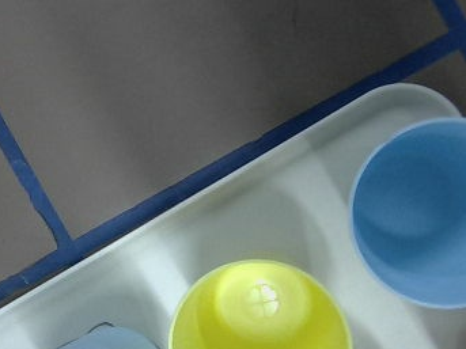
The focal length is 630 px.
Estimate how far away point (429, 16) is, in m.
0.320
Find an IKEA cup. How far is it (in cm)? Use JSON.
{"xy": [449, 200], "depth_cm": 31.5}
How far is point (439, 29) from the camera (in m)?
0.320
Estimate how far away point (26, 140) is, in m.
0.348
